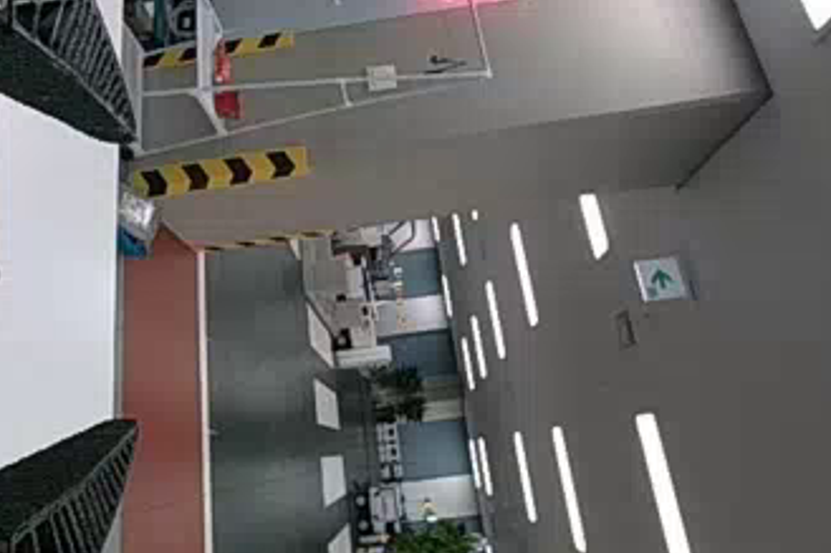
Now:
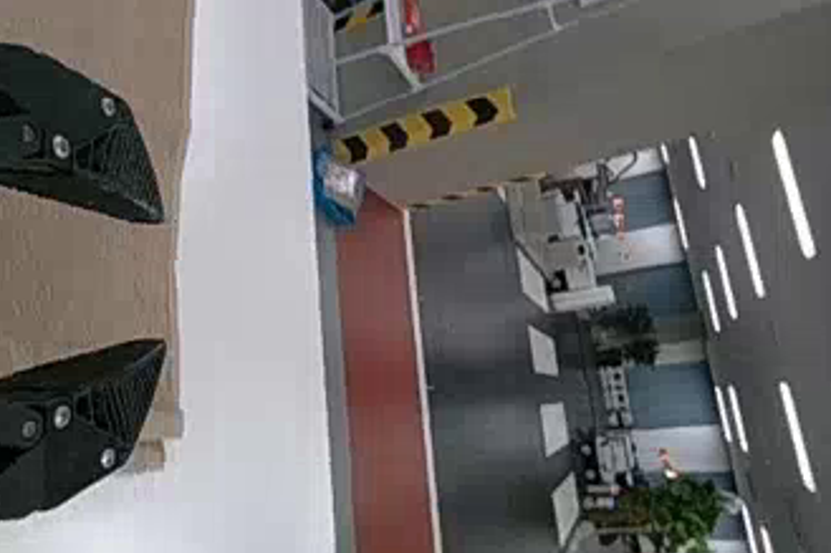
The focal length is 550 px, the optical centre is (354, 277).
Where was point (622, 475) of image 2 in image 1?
[391, 524]
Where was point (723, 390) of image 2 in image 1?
[475, 443]
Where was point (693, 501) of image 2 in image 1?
[448, 542]
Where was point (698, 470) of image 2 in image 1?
[454, 516]
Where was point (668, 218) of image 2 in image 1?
[437, 289]
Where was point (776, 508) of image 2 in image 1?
[512, 546]
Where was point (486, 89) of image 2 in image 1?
[285, 145]
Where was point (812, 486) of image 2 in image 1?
[535, 524]
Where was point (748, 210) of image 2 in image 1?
[495, 286]
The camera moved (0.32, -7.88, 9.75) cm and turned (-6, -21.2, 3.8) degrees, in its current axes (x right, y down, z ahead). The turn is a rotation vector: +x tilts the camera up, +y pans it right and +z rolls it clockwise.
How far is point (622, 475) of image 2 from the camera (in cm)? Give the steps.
In image 1: (391, 524)
Lens distortion: small
Without the rotation = (391, 524) rotated by (6, 21.2, -3.8) degrees = (621, 469)
Parallax in y = 469 - 475 = -6 px, too small to triangulate
Depth by eye: about 825.8 cm
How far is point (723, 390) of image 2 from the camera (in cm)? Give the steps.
In image 1: (475, 443)
Lens distortion: small
Without the rotation = (475, 443) rotated by (6, 21.2, -3.8) degrees = (724, 387)
Parallax in y = 387 - 390 = -3 px, too small to triangulate
Depth by eye: about 1120.7 cm
